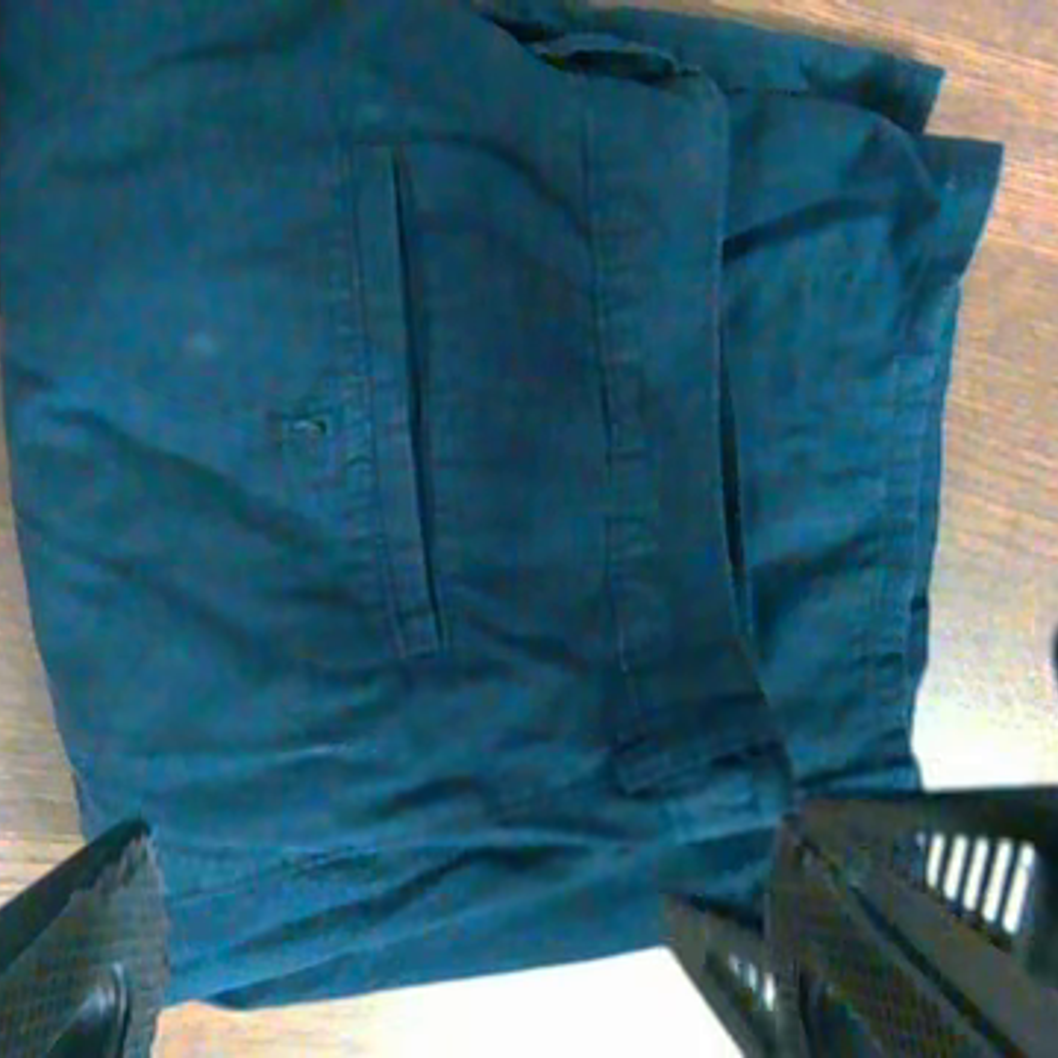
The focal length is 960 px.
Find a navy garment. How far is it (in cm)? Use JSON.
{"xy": [415, 442], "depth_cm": 27.2}
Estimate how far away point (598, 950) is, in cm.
30.0
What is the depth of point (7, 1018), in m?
0.065
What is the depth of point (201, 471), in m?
0.255
